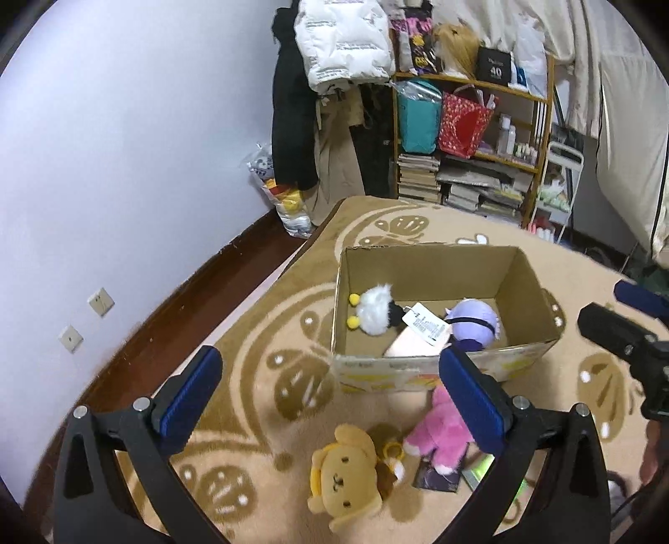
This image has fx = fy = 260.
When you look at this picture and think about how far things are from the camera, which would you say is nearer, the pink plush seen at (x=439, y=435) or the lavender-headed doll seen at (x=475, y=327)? The pink plush.
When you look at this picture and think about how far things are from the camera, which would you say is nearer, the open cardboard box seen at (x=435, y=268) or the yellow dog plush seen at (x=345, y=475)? The yellow dog plush.
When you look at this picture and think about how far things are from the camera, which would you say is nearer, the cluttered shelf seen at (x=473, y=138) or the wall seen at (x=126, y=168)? The wall.
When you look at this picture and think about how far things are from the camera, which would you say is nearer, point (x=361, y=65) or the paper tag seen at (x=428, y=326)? The paper tag seen at (x=428, y=326).
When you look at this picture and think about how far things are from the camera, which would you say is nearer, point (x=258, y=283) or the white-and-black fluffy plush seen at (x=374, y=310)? The white-and-black fluffy plush seen at (x=374, y=310).
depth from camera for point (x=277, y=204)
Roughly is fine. 46 inches from the camera.
